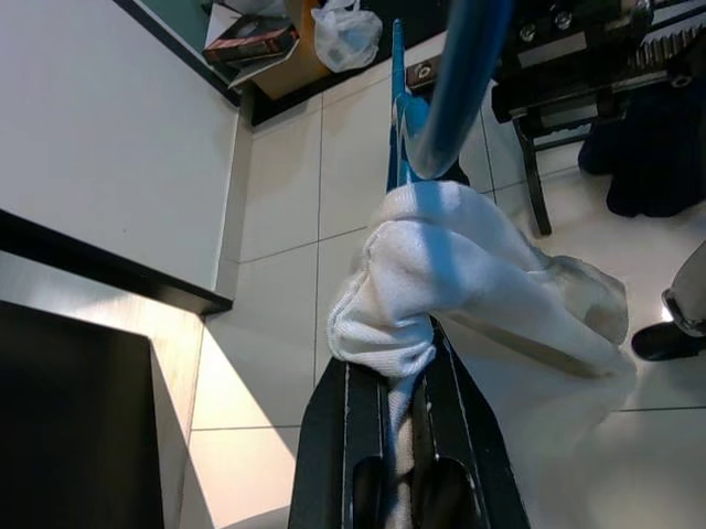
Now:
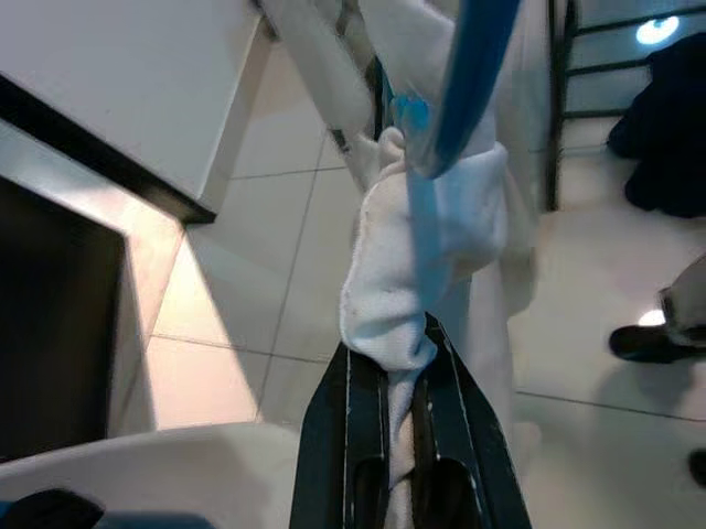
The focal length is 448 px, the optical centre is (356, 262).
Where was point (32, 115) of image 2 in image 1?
[55, 247]
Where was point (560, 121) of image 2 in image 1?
[533, 154]
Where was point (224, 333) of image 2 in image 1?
[261, 415]
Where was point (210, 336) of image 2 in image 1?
[248, 421]
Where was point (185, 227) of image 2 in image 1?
[205, 319]
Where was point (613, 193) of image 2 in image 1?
[597, 208]
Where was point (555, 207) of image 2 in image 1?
[548, 231]
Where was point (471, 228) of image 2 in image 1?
moved
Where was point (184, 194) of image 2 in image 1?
[199, 287]
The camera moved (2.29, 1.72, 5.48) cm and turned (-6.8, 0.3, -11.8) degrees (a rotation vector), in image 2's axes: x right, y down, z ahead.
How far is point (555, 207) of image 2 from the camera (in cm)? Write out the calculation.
In image 1: (548, 231)
Lens distortion: small
Corrected for the turn = (548, 231) rotated by (6.8, -0.3, 11.8) degrees = (555, 218)
Shift in y = 218 − 207 = 11 px
Pixels from centre = 218 − 262 = -44 px
Depth = (focal length × move down − pixels from centre × move ahead) ÷ shift = (448 × 1.72 − (-44) × 5.48) ÷ 11 = (770.56 − (-241.12)) ÷ 11 = 1011.68 ÷ 11 = 92.0 cm
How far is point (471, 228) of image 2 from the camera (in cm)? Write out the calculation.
In image 1: it moved, so can't triangulate
Depth ≈ 8.4 cm
